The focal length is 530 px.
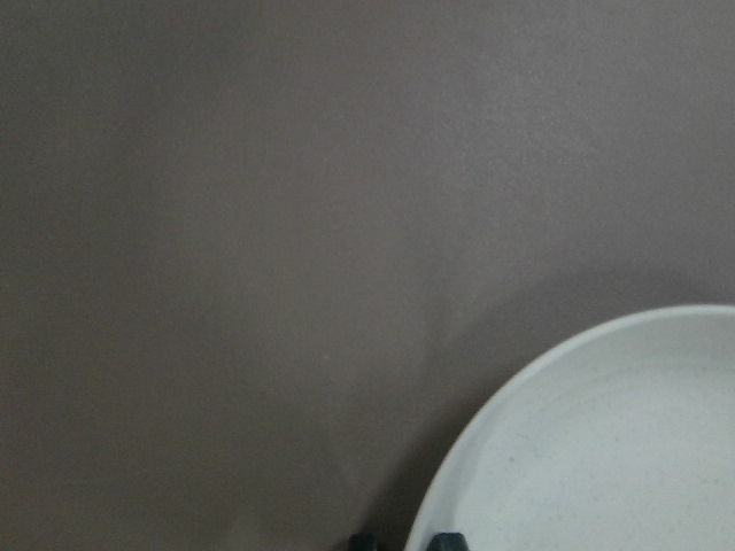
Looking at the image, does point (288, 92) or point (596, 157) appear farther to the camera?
point (596, 157)

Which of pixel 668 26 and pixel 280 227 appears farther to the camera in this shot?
pixel 668 26

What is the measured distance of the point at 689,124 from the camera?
0.679ft

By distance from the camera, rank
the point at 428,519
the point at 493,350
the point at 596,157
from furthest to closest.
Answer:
1. the point at 596,157
2. the point at 493,350
3. the point at 428,519

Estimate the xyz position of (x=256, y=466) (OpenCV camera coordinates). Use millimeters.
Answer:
(-31, 53, 150)

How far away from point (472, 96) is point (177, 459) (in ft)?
0.490

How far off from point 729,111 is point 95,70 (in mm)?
233

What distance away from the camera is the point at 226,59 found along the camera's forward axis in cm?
16.9

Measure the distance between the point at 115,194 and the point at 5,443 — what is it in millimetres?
72

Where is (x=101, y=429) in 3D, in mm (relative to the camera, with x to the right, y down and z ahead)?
(-71, 40, 142)

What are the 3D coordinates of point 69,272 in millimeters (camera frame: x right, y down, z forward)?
(-83, -2, 148)

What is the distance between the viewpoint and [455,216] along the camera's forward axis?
0.177m

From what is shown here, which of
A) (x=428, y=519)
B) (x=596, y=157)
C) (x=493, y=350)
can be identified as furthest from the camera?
(x=596, y=157)

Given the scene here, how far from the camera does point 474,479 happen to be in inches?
6.17

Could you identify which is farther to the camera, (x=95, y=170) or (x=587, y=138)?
(x=587, y=138)

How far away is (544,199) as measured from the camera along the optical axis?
0.611 ft

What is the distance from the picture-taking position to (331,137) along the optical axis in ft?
0.566

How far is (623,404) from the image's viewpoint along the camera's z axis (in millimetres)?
170

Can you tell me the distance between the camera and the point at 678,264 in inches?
7.64

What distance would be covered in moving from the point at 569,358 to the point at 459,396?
35 millimetres

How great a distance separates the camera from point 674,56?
21.2 centimetres

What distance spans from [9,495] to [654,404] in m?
0.188

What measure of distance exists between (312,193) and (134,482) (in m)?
0.096
